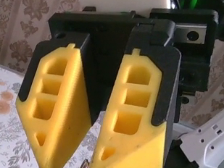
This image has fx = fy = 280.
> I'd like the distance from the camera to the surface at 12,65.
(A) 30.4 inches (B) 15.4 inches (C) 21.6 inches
(A)
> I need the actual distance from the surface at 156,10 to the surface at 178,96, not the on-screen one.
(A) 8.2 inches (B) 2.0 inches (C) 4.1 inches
(B)
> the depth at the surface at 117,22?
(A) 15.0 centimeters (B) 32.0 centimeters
(A)
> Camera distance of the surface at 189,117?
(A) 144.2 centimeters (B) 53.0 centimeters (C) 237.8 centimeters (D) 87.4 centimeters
(D)
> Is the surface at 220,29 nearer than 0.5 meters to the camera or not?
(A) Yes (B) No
(A)
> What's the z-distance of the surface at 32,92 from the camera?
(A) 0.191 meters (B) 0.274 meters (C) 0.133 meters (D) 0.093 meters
(C)
